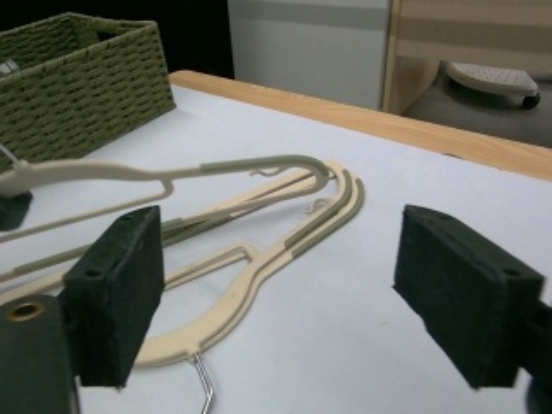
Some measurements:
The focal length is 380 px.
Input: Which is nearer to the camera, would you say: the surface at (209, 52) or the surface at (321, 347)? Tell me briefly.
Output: The nearer one is the surface at (321, 347).
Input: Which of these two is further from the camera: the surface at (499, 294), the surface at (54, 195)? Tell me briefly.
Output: The farther one is the surface at (54, 195).
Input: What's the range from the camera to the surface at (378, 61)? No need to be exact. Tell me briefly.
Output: 146 cm or so.
